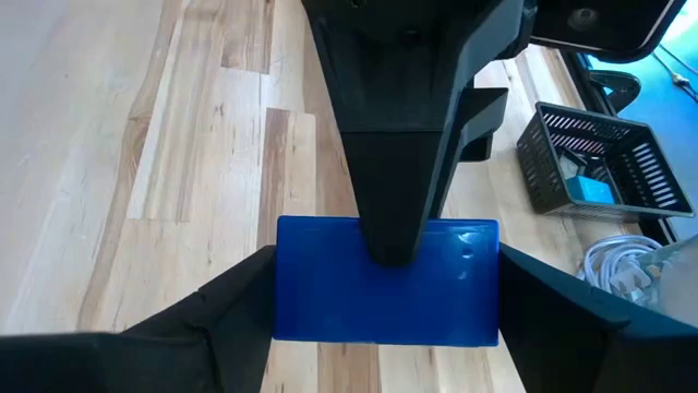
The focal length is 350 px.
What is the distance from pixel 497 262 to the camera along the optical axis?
0.312 feet

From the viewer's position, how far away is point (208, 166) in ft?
0.90

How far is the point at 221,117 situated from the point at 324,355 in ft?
0.67

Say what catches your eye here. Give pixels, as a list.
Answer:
- white cable (620, 263)

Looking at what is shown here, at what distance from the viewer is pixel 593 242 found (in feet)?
1.16

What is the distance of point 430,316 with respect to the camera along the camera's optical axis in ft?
0.29

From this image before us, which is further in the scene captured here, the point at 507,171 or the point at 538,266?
the point at 507,171

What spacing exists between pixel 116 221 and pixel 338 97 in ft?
0.70

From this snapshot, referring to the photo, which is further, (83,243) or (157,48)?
(157,48)

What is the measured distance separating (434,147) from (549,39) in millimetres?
90

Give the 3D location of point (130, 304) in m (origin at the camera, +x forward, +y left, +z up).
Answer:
(0.216, 0.140, -0.067)

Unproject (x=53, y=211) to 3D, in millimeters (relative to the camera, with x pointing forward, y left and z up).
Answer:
(226, 197, -10)

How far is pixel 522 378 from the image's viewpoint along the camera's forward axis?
8.6 centimetres

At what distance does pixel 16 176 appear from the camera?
9.03 inches

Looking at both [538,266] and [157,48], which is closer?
[538,266]

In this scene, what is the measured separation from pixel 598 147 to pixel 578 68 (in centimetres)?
14.4

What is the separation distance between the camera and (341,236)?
92mm

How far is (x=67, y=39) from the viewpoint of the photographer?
0.937 feet
